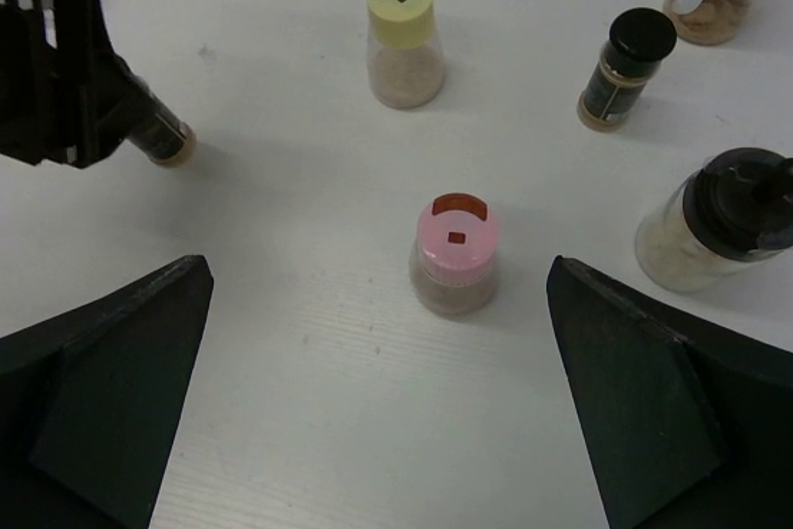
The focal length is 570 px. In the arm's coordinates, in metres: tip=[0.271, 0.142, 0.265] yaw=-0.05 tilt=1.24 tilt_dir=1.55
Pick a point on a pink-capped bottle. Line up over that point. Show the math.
Pink-capped bottle: at (455, 261)
Spot straight below the gripper: (415, 359)
Offset right in the image ≈ 0.027 m
Offset up in the image ≈ 0.042 m
Image right, in the arm's axes = (cos(yaw), sin(yaw)) = (cos(-0.05), sin(-0.05)) = (0.999, -0.050)
Image up, in the arm's axes = (-sin(yaw), cos(yaw)) = (0.050, 0.999)
Move = offset right × image right + offset up × image up = 0.027 × (0.999, -0.050) + 0.042 × (0.050, 0.999) = (0.029, 0.041) m
New position = tip + move = (0.271, 0.142) + (0.029, 0.041) = (0.300, 0.183) m
Length of the move = √(0.029² + 0.041²) = 0.050 m
Lined up before moving (within 0.02 m)? 0.050 ≥ 0.02, so no
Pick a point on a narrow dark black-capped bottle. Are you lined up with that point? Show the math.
Narrow dark black-capped bottle: at (643, 33)
Spot straight below the gripper: (415, 359)
Offset right in the image ≈ 0.153 m
Offset up in the image ≈ 0.188 m
Image right, in the arm's axes = (cos(yaw), sin(yaw)) = (cos(-0.05), sin(-0.05)) = (0.999, -0.050)
Image up, in the arm's axes = (-sin(yaw), cos(yaw)) = (0.050, 0.999)
Move = offset right × image right + offset up × image up = 0.153 × (0.999, -0.050) + 0.188 × (0.050, 0.999) = (0.162, 0.180) m
New position = tip + move = (0.271, 0.142) + (0.162, 0.180) = (0.433, 0.322) m
Length of the move = √(0.162² + 0.180²) = 0.242 m
Lined up (within 0.02 m)? 0.242 ≥ 0.02, so no
